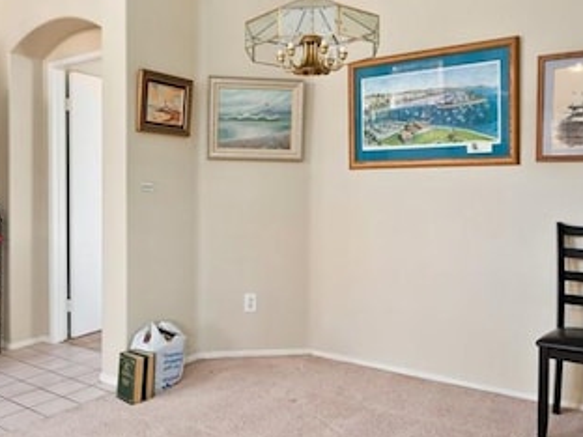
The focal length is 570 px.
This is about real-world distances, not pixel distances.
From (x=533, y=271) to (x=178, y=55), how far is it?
266 cm

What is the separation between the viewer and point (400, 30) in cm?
383

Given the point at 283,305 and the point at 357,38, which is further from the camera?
the point at 283,305

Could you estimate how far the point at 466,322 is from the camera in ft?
12.3

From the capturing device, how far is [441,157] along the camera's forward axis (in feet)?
12.3

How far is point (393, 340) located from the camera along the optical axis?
13.1ft

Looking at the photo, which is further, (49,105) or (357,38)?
(49,105)

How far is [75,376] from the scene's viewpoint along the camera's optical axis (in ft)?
12.1

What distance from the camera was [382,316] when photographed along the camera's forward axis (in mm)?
4026

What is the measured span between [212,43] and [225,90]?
0.36 metres

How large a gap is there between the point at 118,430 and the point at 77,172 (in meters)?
2.41

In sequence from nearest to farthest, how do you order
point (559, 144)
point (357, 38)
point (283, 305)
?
point (357, 38), point (559, 144), point (283, 305)

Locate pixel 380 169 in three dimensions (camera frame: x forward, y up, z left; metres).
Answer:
(3.97, 0.35, -0.60)

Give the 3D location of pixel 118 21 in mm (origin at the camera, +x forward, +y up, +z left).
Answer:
(3461, 1248, 1096)

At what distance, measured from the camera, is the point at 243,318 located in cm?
418

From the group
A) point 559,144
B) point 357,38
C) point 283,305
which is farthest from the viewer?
point 283,305

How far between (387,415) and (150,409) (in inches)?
51.6

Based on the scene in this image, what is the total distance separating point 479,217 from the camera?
368 centimetres

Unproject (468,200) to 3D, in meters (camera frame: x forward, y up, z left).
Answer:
(3.70, 0.12, -1.10)

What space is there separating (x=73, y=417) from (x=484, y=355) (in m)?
2.46

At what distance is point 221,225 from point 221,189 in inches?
10.1

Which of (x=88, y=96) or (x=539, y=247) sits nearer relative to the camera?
(x=539, y=247)

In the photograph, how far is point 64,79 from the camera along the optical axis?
4415mm
